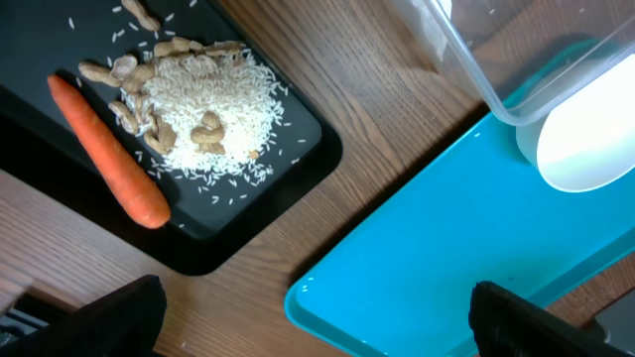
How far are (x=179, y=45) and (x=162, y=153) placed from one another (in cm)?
8.6

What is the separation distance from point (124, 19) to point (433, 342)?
51.3 centimetres

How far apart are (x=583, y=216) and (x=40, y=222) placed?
571mm

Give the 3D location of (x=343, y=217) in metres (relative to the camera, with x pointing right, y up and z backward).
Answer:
(0.025, -0.039, -0.331)

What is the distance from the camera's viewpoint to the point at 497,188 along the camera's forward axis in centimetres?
34.1

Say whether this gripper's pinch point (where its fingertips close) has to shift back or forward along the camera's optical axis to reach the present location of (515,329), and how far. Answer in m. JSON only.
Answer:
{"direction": "back", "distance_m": 0.021}

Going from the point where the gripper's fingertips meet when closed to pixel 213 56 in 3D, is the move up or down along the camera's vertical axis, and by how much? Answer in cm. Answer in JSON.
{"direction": "up", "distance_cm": 12.5}

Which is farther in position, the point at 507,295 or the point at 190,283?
the point at 190,283

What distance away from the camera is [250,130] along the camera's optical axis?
0.872ft

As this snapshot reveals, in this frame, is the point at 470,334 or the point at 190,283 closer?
the point at 190,283

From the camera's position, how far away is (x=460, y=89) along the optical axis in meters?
0.28

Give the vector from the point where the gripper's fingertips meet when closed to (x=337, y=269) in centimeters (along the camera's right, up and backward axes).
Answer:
(2.2, -6.7, -26.7)

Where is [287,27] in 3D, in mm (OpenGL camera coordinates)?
(-24, 114, -240)

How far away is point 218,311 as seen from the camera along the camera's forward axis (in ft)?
1.22

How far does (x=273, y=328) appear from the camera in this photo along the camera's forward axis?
0.40 meters

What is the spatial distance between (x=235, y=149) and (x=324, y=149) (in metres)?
0.08

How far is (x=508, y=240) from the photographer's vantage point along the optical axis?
1.247 feet

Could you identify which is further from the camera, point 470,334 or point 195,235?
point 470,334

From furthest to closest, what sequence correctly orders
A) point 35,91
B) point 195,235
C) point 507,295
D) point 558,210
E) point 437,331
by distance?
1. point 437,331
2. point 558,210
3. point 195,235
4. point 35,91
5. point 507,295

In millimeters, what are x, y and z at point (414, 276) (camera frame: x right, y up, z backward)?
(114, -116, -387)

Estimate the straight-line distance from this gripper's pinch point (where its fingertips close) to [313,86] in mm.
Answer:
202

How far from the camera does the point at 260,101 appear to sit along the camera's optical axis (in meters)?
0.26

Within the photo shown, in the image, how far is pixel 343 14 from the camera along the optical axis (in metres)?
0.24

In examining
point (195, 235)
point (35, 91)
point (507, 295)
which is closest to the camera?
point (507, 295)

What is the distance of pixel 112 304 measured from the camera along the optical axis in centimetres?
7.3

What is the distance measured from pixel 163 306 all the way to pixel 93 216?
0.21 meters

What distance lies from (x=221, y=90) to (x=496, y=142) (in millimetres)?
259
